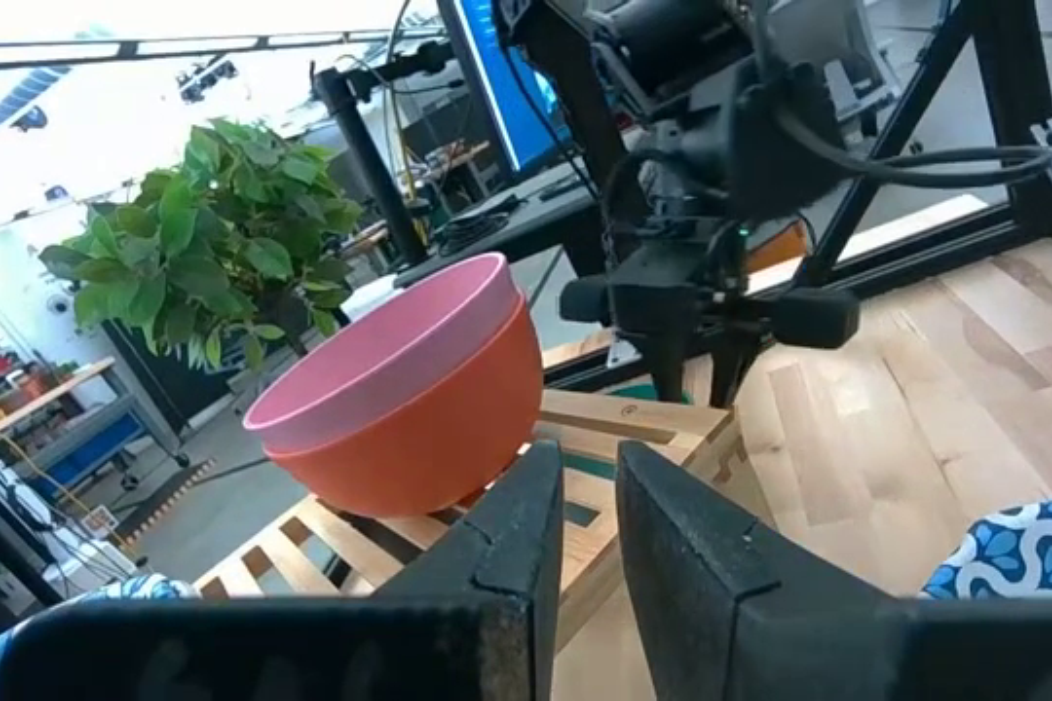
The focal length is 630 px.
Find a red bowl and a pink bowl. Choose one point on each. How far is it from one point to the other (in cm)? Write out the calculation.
Red bowl: at (402, 468), depth ≈ 28.0 cm
Pink bowl: at (312, 411), depth ≈ 26.2 cm
Difference in the image plane ≈ 4.3 cm
Depth difference = 28.0 - 26.2 = 1.8 cm
Total distance = √(difference in the image plane² + depth difference²) = √(4.3² + 1.8²) = 4.7 cm
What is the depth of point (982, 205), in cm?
69.0
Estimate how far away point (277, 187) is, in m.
0.482
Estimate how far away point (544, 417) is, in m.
0.376
